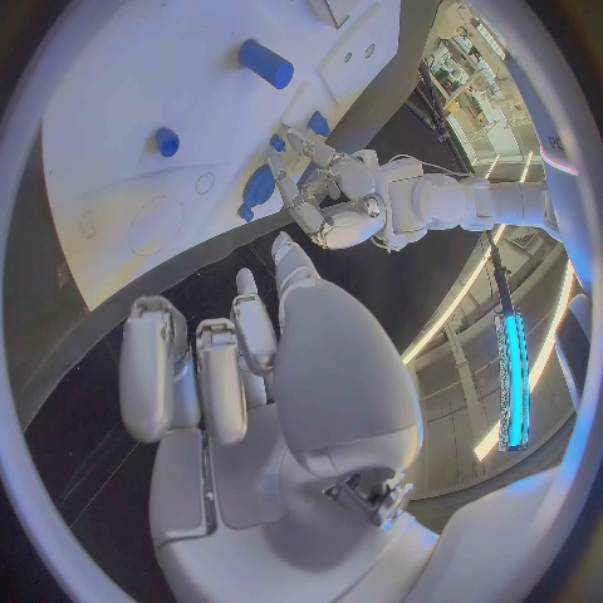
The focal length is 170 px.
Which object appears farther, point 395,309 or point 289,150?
point 395,309

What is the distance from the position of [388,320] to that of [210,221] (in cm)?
106.4

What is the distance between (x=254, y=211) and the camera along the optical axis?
308 millimetres

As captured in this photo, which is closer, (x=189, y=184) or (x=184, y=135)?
(x=184, y=135)

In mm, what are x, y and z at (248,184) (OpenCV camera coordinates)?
(-67, -132, 213)

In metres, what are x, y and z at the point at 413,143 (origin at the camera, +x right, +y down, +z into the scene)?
(0.490, -0.523, 0.486)

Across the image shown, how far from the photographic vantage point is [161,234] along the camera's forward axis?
147mm

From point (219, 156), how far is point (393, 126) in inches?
28.90

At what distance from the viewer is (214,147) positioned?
0.124m

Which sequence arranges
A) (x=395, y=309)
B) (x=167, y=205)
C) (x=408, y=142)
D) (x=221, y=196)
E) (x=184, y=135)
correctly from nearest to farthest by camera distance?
(x=184, y=135) < (x=167, y=205) < (x=221, y=196) < (x=408, y=142) < (x=395, y=309)

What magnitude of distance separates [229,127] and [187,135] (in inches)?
1.71

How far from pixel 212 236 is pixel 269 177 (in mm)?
115

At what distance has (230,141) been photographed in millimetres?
135

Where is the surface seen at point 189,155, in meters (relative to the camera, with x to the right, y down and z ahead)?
(-0.090, -0.100, 0.108)

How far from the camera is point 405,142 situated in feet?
1.625

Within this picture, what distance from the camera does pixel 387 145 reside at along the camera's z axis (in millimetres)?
523

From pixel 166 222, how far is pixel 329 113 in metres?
0.269

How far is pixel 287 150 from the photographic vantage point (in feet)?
0.735

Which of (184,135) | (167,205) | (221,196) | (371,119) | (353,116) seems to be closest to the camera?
(184,135)

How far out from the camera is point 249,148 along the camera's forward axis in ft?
0.544

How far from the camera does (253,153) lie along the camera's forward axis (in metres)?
0.178

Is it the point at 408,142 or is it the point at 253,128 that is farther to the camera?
the point at 408,142

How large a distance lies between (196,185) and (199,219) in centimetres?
4.9
